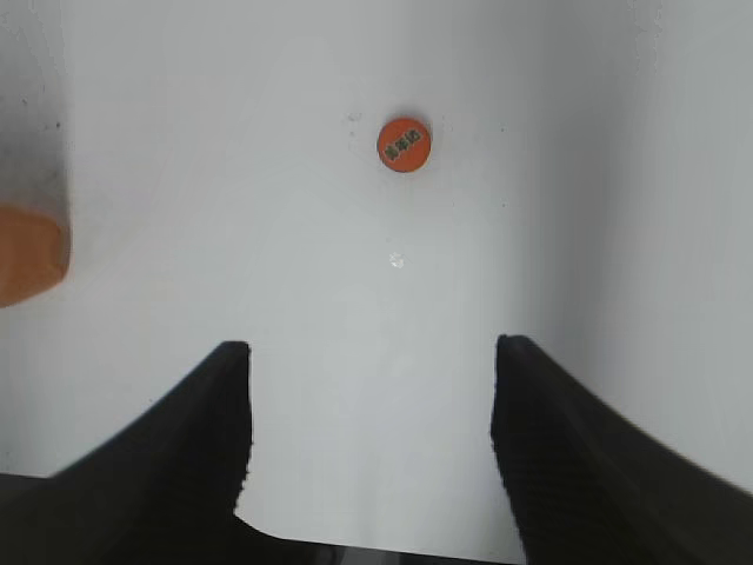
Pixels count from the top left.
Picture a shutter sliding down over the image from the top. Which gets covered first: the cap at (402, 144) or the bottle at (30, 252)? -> The cap
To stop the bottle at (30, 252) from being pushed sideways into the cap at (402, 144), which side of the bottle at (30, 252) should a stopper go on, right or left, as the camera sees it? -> Right
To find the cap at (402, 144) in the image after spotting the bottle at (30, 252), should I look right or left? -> Right
